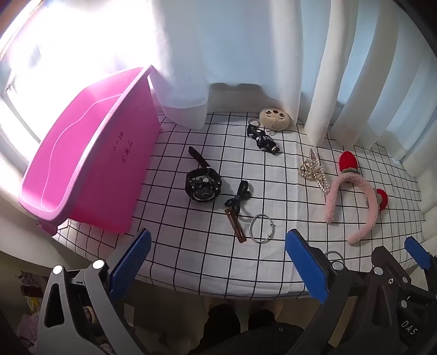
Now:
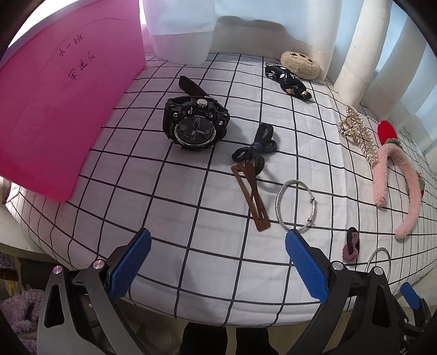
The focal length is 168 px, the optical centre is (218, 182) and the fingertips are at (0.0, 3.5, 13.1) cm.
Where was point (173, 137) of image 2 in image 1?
[192, 197]
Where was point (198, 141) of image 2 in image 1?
[206, 197]
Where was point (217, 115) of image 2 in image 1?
[214, 185]
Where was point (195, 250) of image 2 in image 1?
[208, 254]
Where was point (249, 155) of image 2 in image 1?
[233, 204]
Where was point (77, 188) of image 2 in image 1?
[133, 225]
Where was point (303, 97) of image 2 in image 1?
[272, 151]
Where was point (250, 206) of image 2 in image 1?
[235, 230]
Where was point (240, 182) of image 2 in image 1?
[229, 218]
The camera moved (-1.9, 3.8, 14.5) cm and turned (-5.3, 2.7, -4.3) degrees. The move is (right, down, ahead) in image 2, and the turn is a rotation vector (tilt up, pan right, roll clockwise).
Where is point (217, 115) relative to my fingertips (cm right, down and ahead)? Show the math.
Same point in image 1: (214, 185)
Lens distortion: too large to triangulate
Estimated depth ≈ 14.5 cm
Right of the camera ≈ -0.1 cm
Down from the camera ≈ -6.2 cm
From the fingertips = (right, down, depth) − fingertips = (-0.1, -6.2, 14.5) − (0.0, 3.5, 13.1) = (-0.1, -9.7, 1.4) cm
Between the fingers? no
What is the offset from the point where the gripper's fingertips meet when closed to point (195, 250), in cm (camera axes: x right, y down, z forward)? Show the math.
Same point in image 1: (208, 254)
Lens distortion: too large to triangulate
Estimated depth ≈ 13.6 cm
Right of the camera ≈ -2.0 cm
Down from the camera ≈ 5.9 cm
From the fingertips = (right, down, depth) − fingertips = (-2.0, 5.9, 13.6) − (0.0, 3.5, 13.1) = (-2.0, 2.4, 0.5) cm
Between the fingers? no
